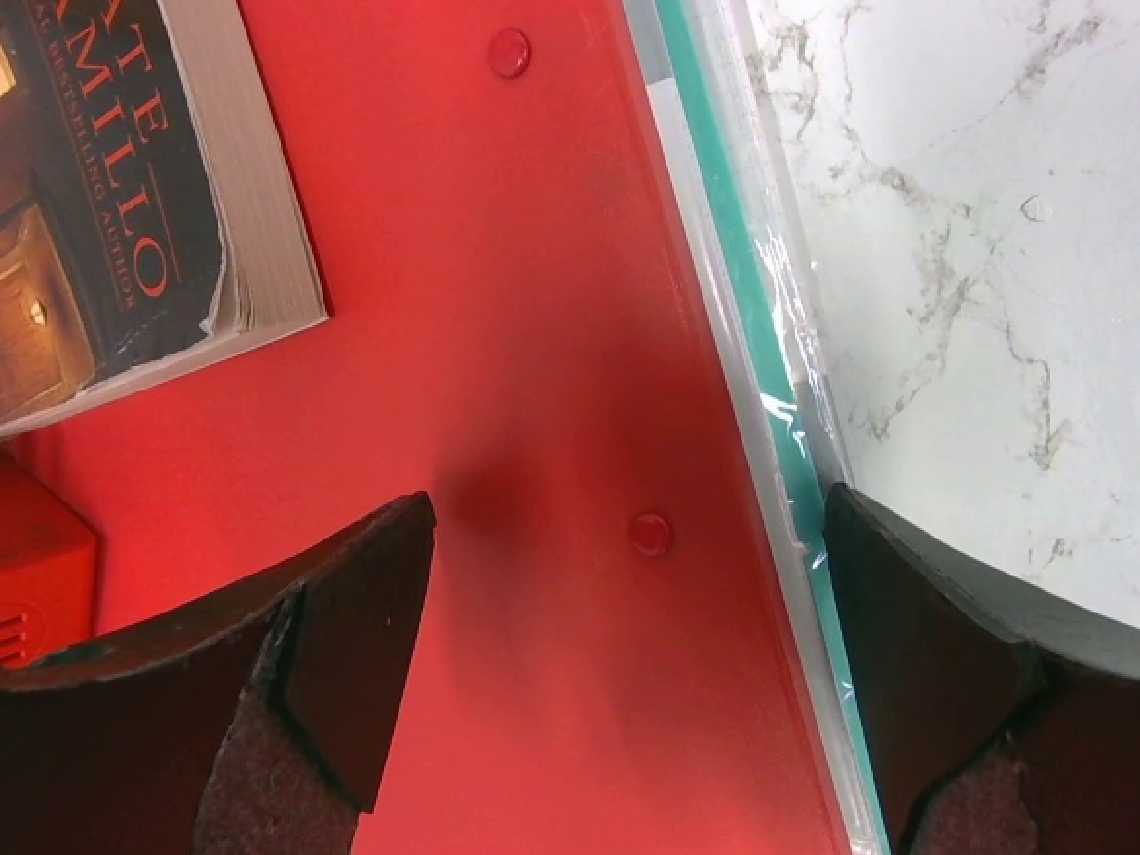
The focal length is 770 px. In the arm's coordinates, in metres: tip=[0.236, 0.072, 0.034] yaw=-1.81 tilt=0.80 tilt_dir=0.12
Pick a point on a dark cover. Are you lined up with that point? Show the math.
Dark cover: pixel (110, 228)
Where the gripper would land if lowered straight down: (626, 511)
Gap right in the picture ≈ -0.108 m
Gap up in the picture ≈ 0.057 m
Picture right, in the arm's axes = (cos(yaw), sin(yaw)) = (cos(-1.81), sin(-1.81)) = (-0.237, -0.972)
Picture up, in the arm's axes = (-sin(yaw), cos(yaw)) = (0.972, -0.237)
Move = gap right · picture right + gap up · picture up = -0.108 · (-0.237, -0.972) + 0.057 · (0.972, -0.237) = (0.081, 0.091) m
Goal = tip + move = (0.236, 0.072) + (0.081, 0.091) = (0.317, 0.163) m
Length of the move = √(0.081² + 0.091²) = 0.122 m
Lined up (within 0.02 m)? 0.122 ≥ 0.02, so no
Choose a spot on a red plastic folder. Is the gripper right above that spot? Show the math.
Red plastic folder: pixel (608, 723)
Where the gripper would land if lowered straight down: (626, 511)
Gap right in the picture ≈ -0.004 m
Gap up in the picture ≈ -0.045 m
Picture right, in the arm's axes = (cos(yaw), sin(yaw)) = (cos(-1.81), sin(-1.81)) = (-0.237, -0.972)
Picture up, in the arm's axes = (-sin(yaw), cos(yaw)) = (0.972, -0.237)
Move = gap right · picture right + gap up · picture up = -0.004 · (-0.237, -0.972) + (-0.045) · (0.972, -0.237) = (-0.043, 0.015) m
Goal = tip + move = (0.236, 0.072) + (-0.043, 0.015) = (0.193, 0.087) m
Length of the move = √((-0.043)² + 0.015²) = 0.046 m
Lined up (within 0.02 m)? 0.046 ≥ 0.02, so no
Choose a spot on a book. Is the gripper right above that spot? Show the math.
Book: pixel (158, 258)
Where the gripper would land if lowered straight down: (626, 511)
Gap right in the picture ≈ -0.093 m
Gap up in the picture ≈ 0.050 m
Picture right, in the arm's axes = (cos(yaw), sin(yaw)) = (cos(-1.81), sin(-1.81)) = (-0.237, -0.972)
Picture up, in the arm's axes = (-sin(yaw), cos(yaw)) = (0.972, -0.237)
Move = gap right · picture right + gap up · picture up = -0.093 · (-0.237, -0.972) + 0.050 · (0.972, -0.237) = (0.071, 0.079) m
Goal = tip + move = (0.236, 0.072) + (0.071, 0.079) = (0.307, 0.151) m
Length of the move = √(0.071² + 0.079²) = 0.106 m
Lined up (within 0.02 m)? 0.106 ≥ 0.02, so no
